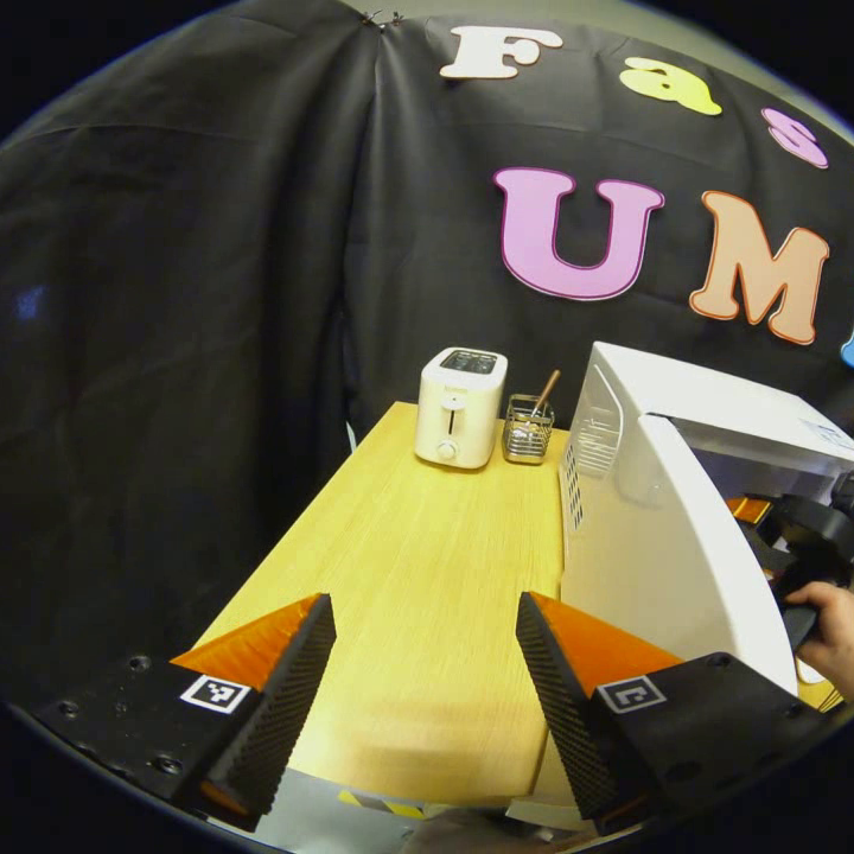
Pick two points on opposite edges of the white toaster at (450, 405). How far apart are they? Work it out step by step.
True size ~ 12.2 cm
Edges: (419, 401), (499, 413)
Apparent size = sqrt((499 - 419)**2 + (413 - 401)**2) = 81 px
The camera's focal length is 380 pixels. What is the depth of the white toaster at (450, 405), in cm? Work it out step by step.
Depth = focal length * true size / apparent size = 380 * 12.2 / 81 = 57.2 cm
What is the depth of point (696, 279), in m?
0.524
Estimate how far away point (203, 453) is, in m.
0.460
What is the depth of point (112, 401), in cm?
31.4
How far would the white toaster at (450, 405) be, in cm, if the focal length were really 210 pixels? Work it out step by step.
Depth = focal length * true size / apparent size = 210 * 12.2 / 81 = 31.6 cm
